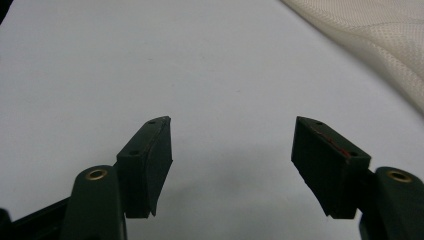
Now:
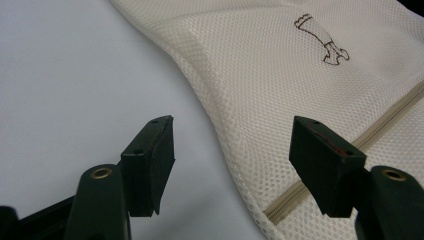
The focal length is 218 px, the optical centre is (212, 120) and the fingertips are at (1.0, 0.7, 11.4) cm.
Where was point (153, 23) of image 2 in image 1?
[355, 27]
